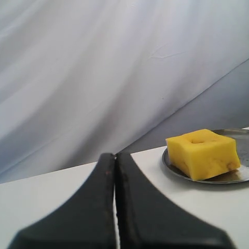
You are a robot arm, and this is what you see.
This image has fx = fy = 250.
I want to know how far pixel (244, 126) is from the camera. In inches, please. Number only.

29.9

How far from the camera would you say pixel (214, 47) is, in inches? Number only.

26.5

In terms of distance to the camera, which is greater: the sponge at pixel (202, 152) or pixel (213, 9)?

pixel (213, 9)

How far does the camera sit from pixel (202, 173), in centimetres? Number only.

35.0

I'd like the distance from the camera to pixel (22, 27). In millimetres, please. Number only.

598

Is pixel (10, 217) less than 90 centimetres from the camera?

yep

